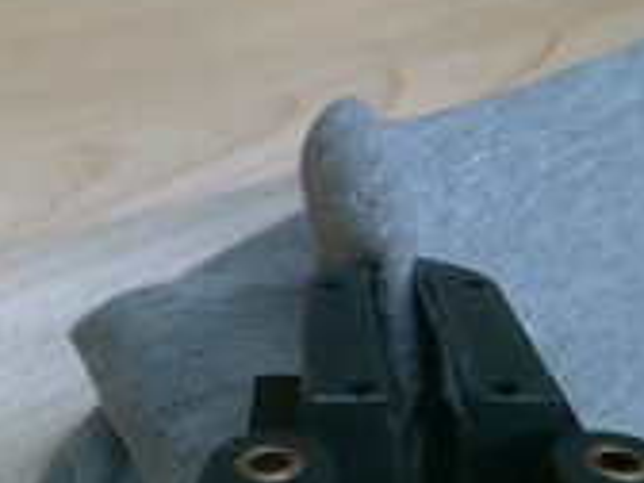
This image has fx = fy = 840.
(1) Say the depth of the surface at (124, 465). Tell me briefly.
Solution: The depth of the surface at (124, 465) is 14.3 cm.
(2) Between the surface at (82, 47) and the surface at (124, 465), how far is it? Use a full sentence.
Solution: The direct distance between the surface at (124, 465) and the surface at (82, 47) works out to 9.8 cm.
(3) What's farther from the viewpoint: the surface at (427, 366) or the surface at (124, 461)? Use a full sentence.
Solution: Of the surface at (427, 366) and the surface at (124, 461), the more distant from the viewpoint is the surface at (124, 461).
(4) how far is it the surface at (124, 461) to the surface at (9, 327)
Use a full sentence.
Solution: Between the surface at (124, 461) and the surface at (9, 327), the distance is 3.3 cm.
